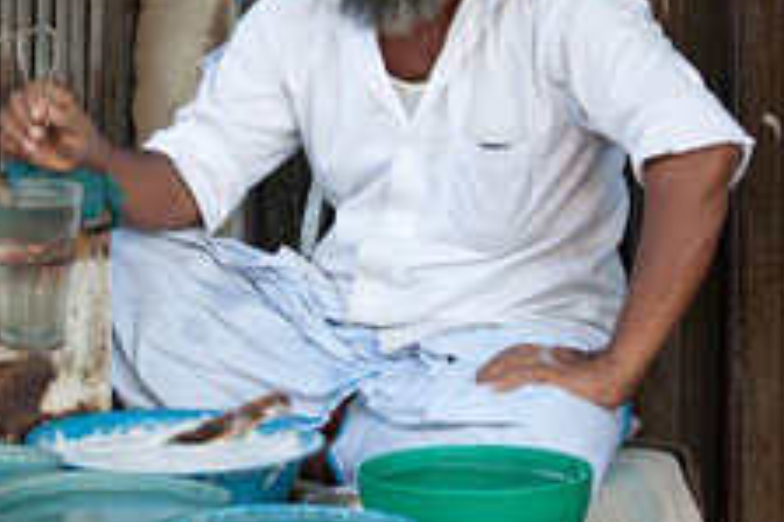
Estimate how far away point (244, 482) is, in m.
3.01
